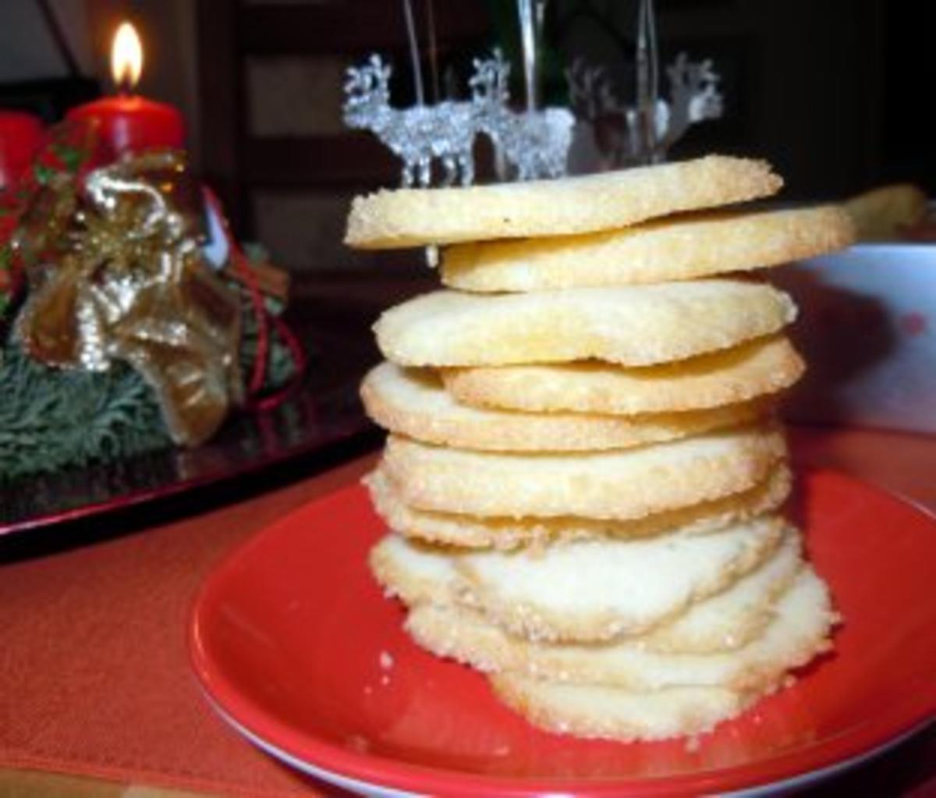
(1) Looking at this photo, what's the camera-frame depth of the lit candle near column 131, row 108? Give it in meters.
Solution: Close to 0.594 m.
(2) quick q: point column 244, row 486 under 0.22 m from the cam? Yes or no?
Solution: no
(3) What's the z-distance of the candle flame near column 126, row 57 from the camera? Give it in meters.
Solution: I'd estimate 0.611 m.
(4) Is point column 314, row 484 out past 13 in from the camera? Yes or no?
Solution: yes
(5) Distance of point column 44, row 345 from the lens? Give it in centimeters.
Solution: The depth is 53.3 cm.
